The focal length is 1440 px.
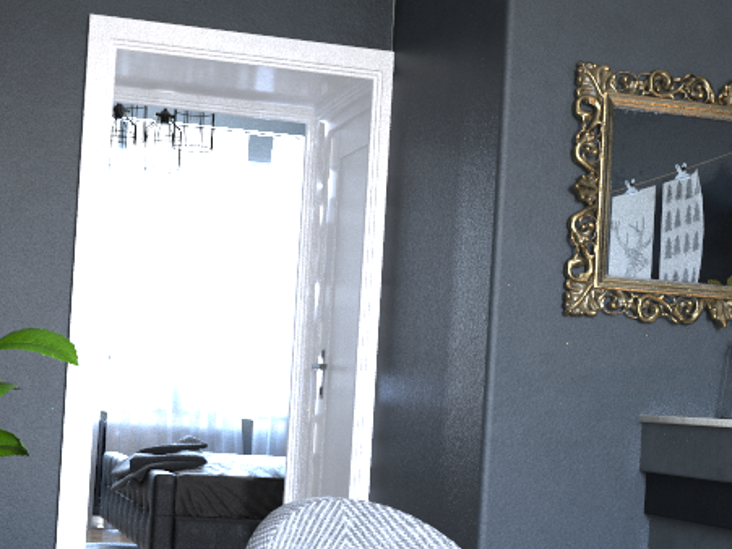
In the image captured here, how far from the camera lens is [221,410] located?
9.80 m

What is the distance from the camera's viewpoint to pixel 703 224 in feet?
14.9

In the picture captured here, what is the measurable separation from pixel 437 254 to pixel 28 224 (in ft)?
4.76

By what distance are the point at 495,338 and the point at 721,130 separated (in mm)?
991

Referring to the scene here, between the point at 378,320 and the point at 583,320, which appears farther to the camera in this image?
the point at 378,320

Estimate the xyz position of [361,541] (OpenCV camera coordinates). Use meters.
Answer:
(-0.01, 0.40, 2.14)

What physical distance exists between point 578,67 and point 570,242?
1.74ft

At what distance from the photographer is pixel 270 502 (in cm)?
710

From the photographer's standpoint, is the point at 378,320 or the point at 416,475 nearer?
the point at 416,475

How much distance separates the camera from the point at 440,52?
195 inches

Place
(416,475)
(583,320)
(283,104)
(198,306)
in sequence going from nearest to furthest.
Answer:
(583,320), (416,475), (283,104), (198,306)

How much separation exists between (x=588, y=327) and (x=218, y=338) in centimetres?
569

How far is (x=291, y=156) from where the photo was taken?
1005cm

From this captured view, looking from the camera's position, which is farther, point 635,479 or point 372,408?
point 372,408

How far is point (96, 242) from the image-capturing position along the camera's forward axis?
5082 mm

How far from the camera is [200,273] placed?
386 inches

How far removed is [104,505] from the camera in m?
8.53

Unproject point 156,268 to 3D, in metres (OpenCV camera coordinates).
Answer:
(-1.42, -0.04, 9.72)

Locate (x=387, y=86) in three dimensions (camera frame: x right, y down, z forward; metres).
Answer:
(0.08, -0.70, 5.45)

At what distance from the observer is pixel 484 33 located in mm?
4580

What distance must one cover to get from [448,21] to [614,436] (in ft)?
4.94

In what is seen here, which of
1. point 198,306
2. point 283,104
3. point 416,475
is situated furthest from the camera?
point 198,306

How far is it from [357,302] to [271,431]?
4.27 meters
